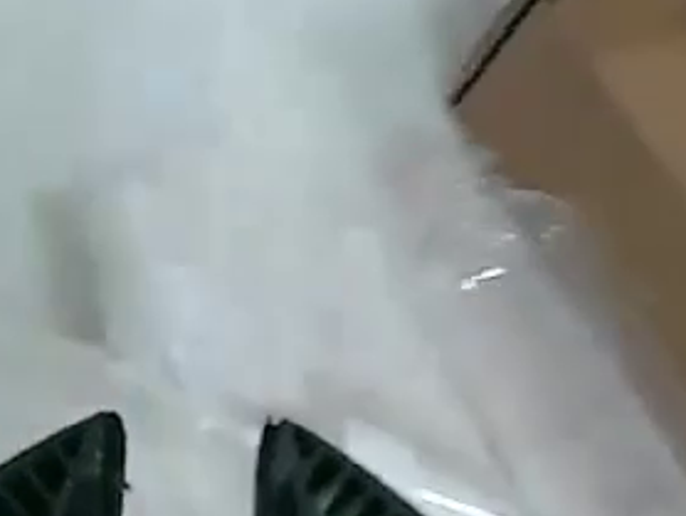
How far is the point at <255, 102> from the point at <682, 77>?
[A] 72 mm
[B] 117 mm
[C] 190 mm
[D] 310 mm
B

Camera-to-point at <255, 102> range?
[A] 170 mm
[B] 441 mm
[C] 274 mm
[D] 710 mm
C

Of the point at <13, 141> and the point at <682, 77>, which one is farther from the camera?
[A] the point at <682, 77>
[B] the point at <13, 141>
A

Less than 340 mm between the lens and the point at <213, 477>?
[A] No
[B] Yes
B

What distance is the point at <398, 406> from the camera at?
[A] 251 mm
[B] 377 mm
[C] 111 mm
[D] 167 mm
A

